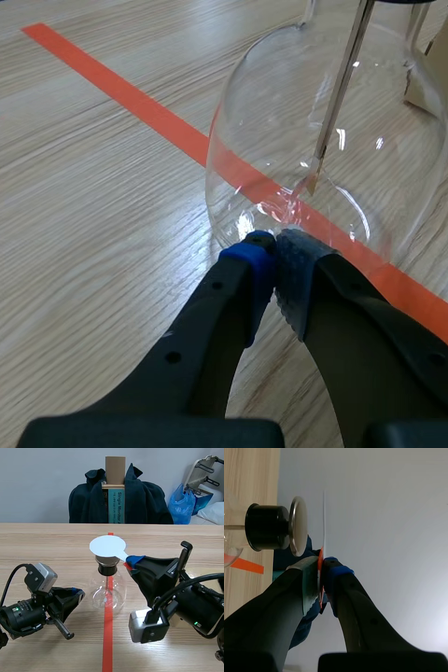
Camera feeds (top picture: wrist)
<question>distance point (395, 30) and point (123, 249)
A) 17.2 inches B) 5.6 inches C) 8.1 inches D) 11.8 inches</question>
<answer>B)</answer>
<question>How far is point (91, 387) from where the picture was taken?
A) 5.5 inches B) 3.0 inches</question>
<answer>A)</answer>
<question>depth from camera for point (120, 103)
A) 15.9 inches B) 9.9 inches C) 25.6 inches D) 41.1 inches</question>
<answer>B)</answer>
<question>Of point (4, 60) and point (395, 30), which lies nearer to the camera?
A) point (4, 60) B) point (395, 30)</question>
<answer>B)</answer>
<question>What is the depth separation between point (123, 249) and point (49, 105), the farther of the two?
A) 1.5 inches B) 2.8 inches C) 5.0 inches D) 0.9 inches</question>
<answer>B)</answer>
